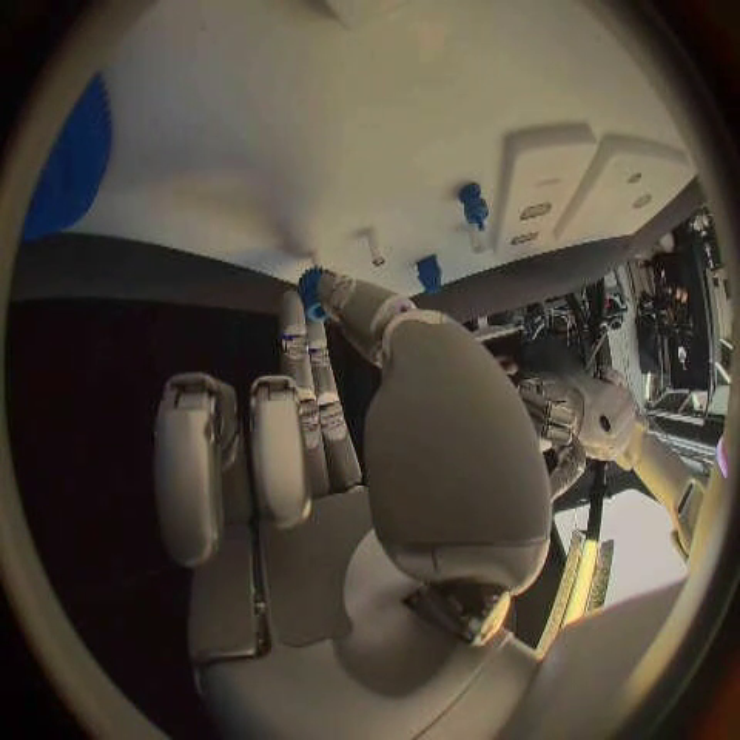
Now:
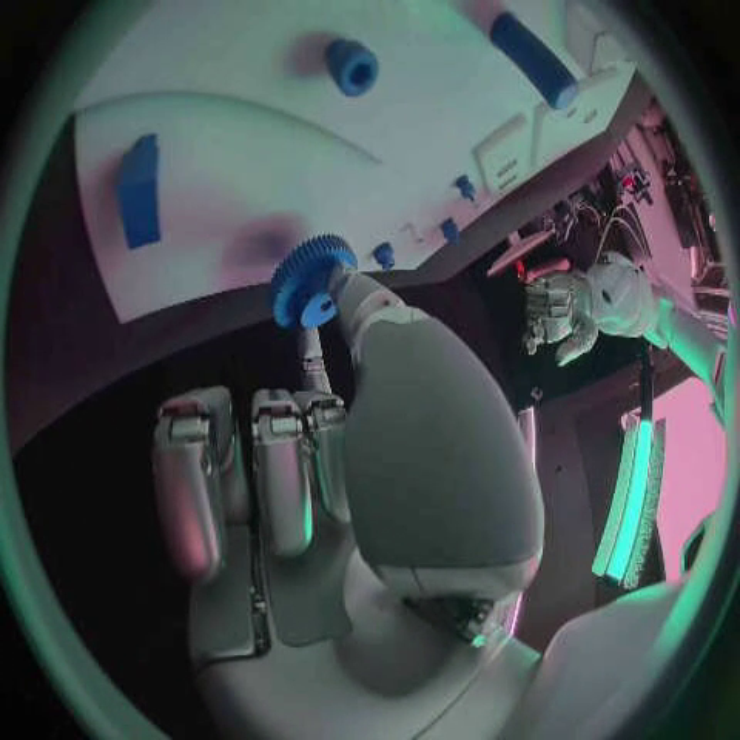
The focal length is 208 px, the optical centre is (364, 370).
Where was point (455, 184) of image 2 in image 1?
[459, 193]
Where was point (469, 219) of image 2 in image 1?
[455, 274]
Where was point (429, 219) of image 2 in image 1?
[404, 241]
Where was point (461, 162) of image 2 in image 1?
[483, 152]
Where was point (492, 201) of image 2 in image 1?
[492, 261]
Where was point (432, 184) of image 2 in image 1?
[424, 164]
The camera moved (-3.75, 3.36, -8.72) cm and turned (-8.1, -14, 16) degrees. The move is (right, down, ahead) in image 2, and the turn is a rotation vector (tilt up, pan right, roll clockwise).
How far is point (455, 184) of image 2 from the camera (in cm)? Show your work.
In image 1: (459, 193)
Lens distortion: too large to triangulate
Depth by eye ≈ 15.8 cm
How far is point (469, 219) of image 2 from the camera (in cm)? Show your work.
In image 1: (455, 274)
Lens distortion: too large to triangulate
Depth by eye ≈ 25.5 cm
